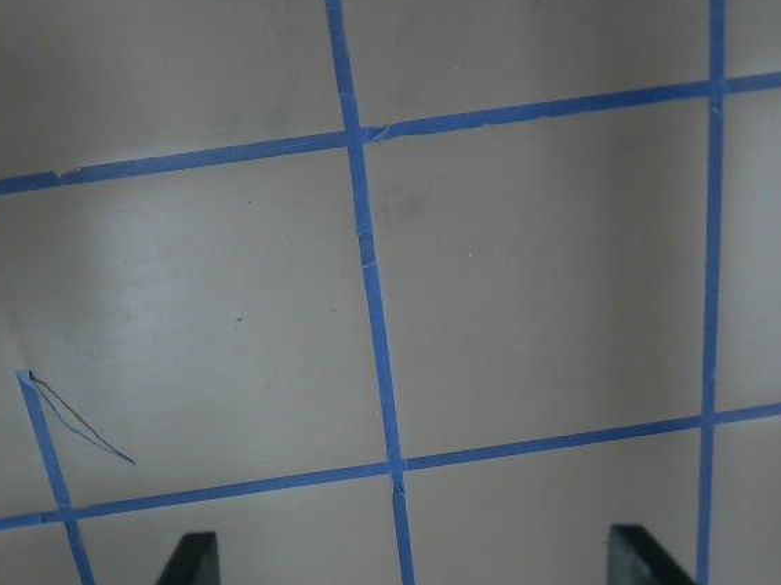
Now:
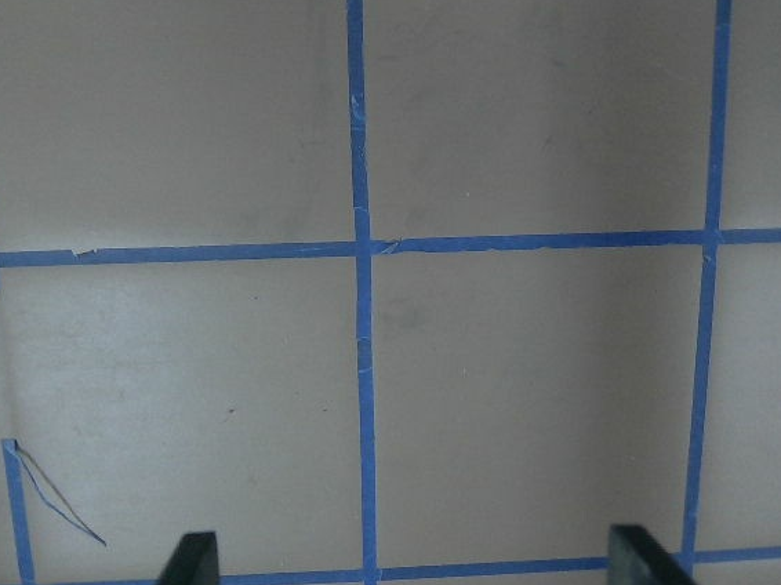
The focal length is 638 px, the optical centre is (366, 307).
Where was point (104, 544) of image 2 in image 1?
[133, 463]
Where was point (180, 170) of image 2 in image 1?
[153, 73]
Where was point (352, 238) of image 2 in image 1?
[341, 127]
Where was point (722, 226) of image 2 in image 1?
[727, 75]
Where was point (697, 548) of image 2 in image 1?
[717, 409]
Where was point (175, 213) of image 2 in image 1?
[155, 120]
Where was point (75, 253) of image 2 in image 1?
[58, 174]
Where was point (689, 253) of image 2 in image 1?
[694, 107]
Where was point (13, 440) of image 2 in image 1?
[27, 371]
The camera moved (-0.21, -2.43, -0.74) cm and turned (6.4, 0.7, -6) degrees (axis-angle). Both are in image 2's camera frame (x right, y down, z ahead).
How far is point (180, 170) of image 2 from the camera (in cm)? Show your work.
Match in image 1: (153, 73)
Lens distortion: small
Corrected for the turn = (153, 73) rotated by (-6.4, -0.7, 6) degrees = (173, 130)
Shift in y = 130 - 170 = -40 px
Pixels from centre = 130 - 307 = -177 px
Depth = (focal length * move down - pixels from centre * move ahead) / shift = (638 * (-2.43) - (-177) * (-0.74)) / (-40) = (-1550.34 - 130.98) / (-40) = -1681.32 / (-40) = 42.0 cm
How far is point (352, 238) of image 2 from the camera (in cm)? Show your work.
Match in image 1: (341, 127)
Lens distortion: small
Corrected for the turn = (341, 127) rotated by (-6.4, -0.7, 6) degrees = (349, 200)
Shift in y = 200 - 238 = -38 px
Pixels from centre = 200 - 307 = -107 px
Depth = (focal length * move down - pixels from centre * move ahead) / shift = (638 * (-2.43) - (-107) * (-0.74)) / (-38) = (-1550.34 - 79.18) / (-38) = -1629.52 / (-38) = 42.9 cm
